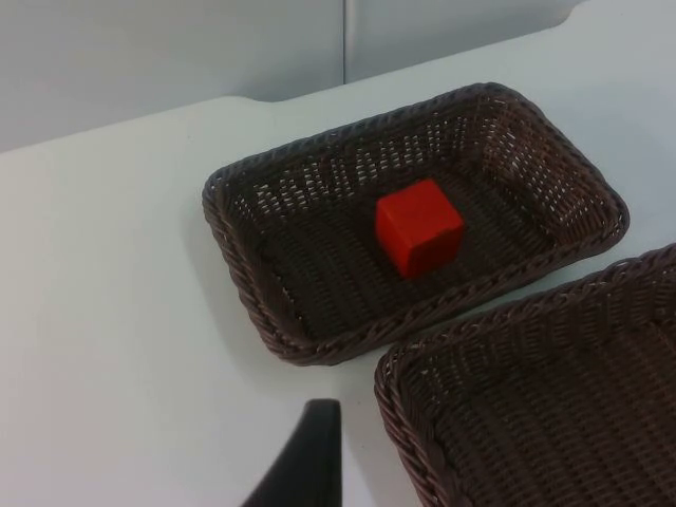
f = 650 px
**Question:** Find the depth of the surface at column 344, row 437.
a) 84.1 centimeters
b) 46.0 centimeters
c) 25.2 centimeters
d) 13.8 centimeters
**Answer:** b

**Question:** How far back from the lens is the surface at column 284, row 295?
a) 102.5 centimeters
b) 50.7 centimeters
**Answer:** b

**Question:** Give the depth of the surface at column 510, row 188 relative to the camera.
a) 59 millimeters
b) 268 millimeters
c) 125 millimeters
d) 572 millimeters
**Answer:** d

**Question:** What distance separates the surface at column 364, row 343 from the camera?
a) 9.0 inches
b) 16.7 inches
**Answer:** b

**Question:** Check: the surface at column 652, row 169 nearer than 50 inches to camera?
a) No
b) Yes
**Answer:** b

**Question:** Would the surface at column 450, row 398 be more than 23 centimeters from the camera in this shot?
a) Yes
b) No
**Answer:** a

